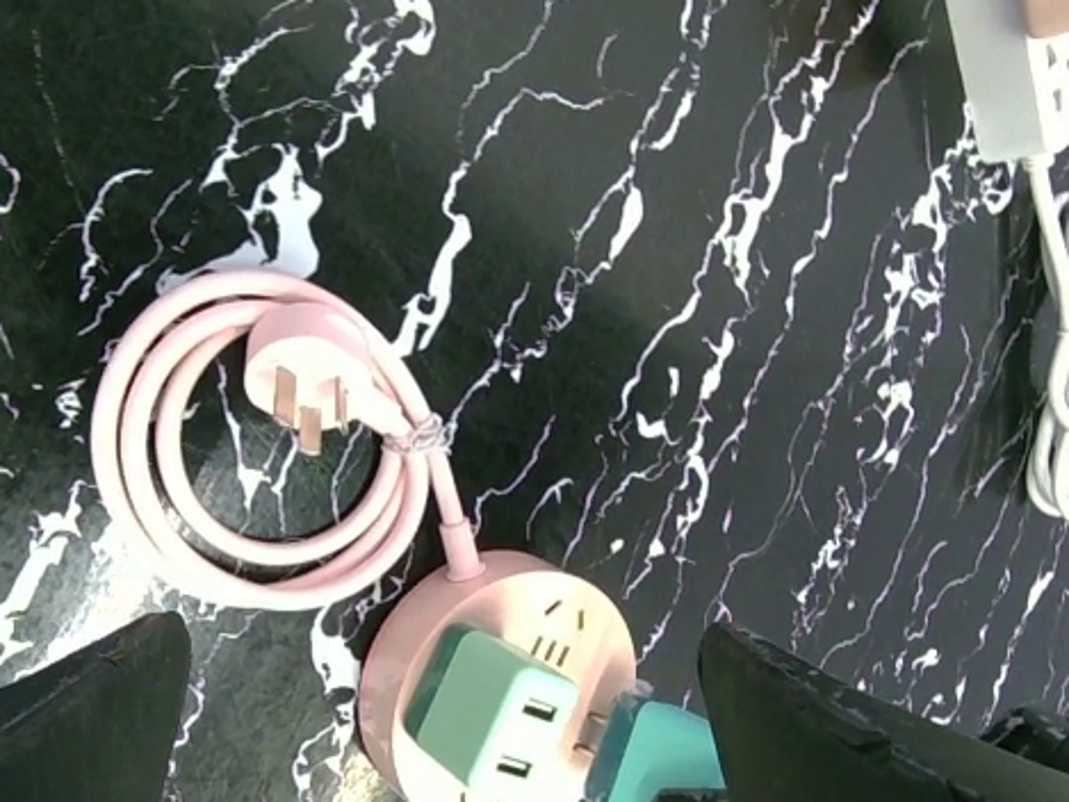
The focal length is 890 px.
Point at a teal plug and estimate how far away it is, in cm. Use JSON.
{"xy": [491, 709], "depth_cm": 27.1}
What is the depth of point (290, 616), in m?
0.292
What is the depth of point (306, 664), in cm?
29.8
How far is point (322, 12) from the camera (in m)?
0.256
